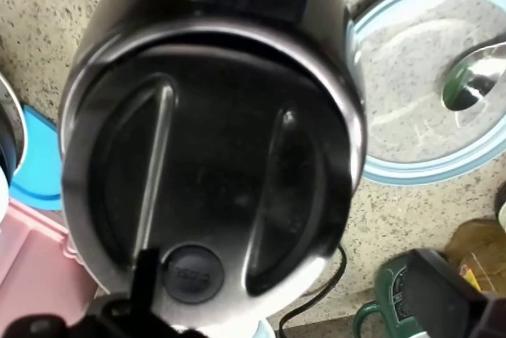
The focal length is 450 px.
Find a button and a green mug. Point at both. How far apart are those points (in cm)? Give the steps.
Button: at (195, 269), depth ≈ 16.6 cm
Green mug: at (389, 306), depth ≈ 49.7 cm
Gap in the image plane ≈ 22.1 cm
Depth gap = 49.7 − 16.6 = 33.1 cm
Total distance = √(gap in the image plane² + depth gap²) = √(22.1² + 33.1²) = 39.8 cm
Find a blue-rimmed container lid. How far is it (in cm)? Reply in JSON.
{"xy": [431, 143], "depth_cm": 42.8}
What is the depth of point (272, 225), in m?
0.16
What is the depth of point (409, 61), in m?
0.38
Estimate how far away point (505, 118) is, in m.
0.40
